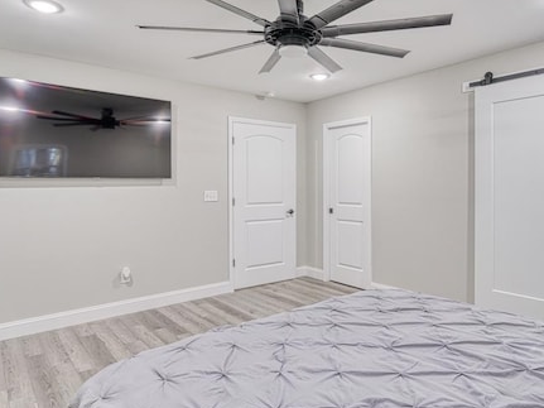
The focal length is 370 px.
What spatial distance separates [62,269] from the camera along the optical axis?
3.73 m

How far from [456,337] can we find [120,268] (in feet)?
11.2

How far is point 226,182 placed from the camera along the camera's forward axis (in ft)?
15.4

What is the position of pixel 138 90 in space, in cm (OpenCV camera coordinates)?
(-141, -122, 404)

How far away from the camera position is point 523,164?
2.93 meters

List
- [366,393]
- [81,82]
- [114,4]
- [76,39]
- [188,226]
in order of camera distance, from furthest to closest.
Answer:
[188,226] > [81,82] > [76,39] > [114,4] > [366,393]

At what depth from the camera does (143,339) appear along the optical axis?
338 cm

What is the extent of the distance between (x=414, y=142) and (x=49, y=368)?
382 cm

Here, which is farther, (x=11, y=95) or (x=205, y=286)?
(x=205, y=286)

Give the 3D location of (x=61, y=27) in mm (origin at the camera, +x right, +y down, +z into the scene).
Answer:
(-1573, -1335, 2871)

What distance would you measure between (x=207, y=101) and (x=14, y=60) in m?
1.84

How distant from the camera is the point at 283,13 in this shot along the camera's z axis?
5.87 feet

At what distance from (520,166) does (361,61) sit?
5.56 feet

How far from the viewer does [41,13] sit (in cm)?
265

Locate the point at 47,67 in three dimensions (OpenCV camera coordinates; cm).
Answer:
(-206, -127, 356)

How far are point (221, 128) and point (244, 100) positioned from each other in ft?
1.67

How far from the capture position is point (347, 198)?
190 inches

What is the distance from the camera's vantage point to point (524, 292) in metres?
2.97

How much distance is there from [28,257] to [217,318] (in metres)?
1.80

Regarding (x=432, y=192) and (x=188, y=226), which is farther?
(x=188, y=226)

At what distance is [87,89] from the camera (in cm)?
375

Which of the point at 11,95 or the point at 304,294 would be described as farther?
the point at 304,294

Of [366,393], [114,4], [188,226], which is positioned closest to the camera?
[366,393]
